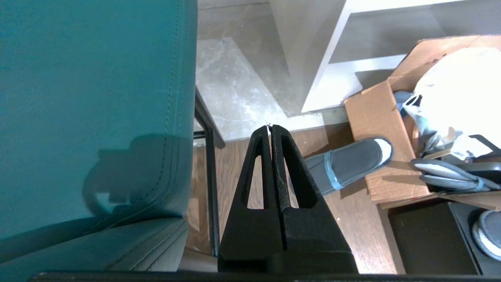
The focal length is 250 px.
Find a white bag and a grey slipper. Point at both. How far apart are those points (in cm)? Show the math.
White bag: at (458, 102), depth ≈ 55.5 cm
Grey slipper: at (348, 162), depth ≈ 62.4 cm
Offset across the image ≈ 25.9 cm
Depth offset = 62.4 - 55.5 = 6.9 cm
Straight-line distance = √(offset across the image² + depth offset²) = √(25.9² + 6.9²) = 26.8 cm
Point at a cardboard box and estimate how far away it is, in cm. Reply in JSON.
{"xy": [376, 129], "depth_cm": 62.4}
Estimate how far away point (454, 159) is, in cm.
54.5
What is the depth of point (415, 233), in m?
0.61
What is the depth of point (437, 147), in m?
0.57
